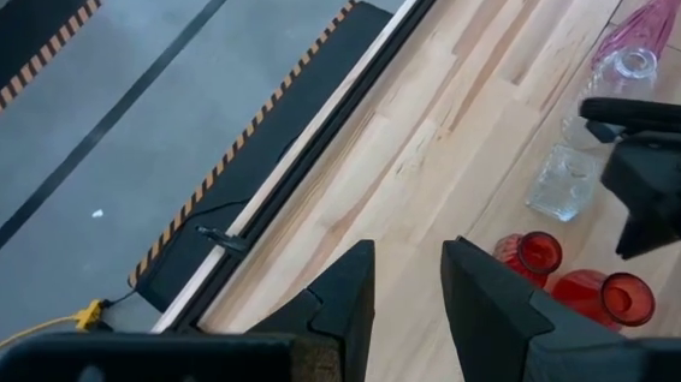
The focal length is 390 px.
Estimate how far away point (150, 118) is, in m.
1.676
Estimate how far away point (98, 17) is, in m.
1.925
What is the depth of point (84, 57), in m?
1.846
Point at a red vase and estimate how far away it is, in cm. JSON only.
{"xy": [611, 299], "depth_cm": 31.9}
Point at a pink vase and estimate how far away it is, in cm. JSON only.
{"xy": [644, 30], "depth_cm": 43.0}
